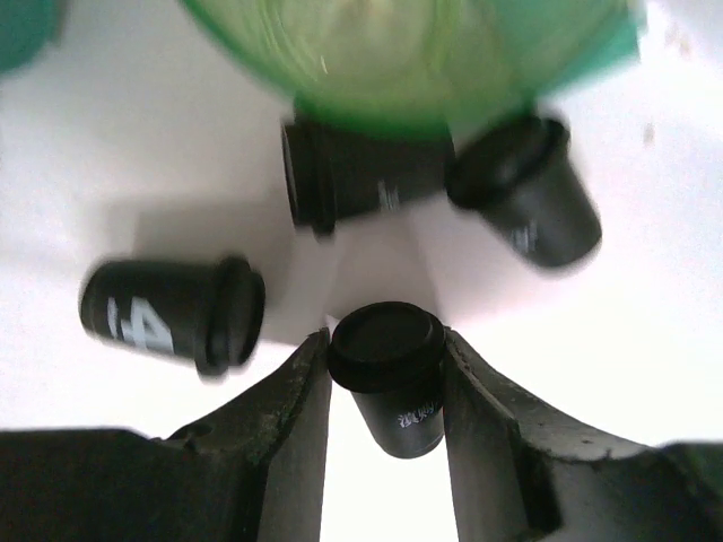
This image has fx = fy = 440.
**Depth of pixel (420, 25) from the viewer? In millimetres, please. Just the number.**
121

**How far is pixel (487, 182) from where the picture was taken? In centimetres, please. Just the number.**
11.2

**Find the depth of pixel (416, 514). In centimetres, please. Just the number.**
17.9

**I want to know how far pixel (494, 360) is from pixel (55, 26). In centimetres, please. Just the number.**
16.7

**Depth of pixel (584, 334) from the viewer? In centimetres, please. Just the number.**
16.1

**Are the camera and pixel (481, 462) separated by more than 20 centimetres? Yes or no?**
no

